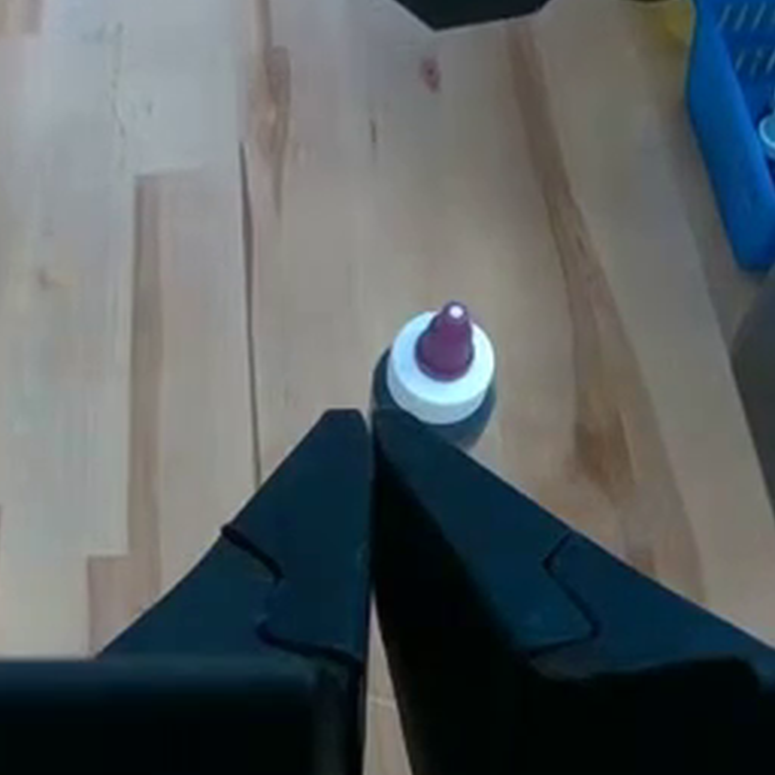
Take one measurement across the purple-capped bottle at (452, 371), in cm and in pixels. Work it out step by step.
Real size ≈ 2.8 cm
Endpoints: (396, 346), (495, 390)
Size in pixels = √((495 − 396)² + (390 − 346)²) = 108 px
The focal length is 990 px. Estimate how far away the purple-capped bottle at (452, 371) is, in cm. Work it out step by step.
Depth = focal length × real size / size in pixels = 990 × 2.8 / 108 = 25.7 cm
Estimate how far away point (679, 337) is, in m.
0.365
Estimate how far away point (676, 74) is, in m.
0.425
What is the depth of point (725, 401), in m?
0.352
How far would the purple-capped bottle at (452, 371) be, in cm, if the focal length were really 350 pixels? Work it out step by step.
Depth = focal length × real size / size in pixels = 350 × 2.8 / 108 = 9.1 cm
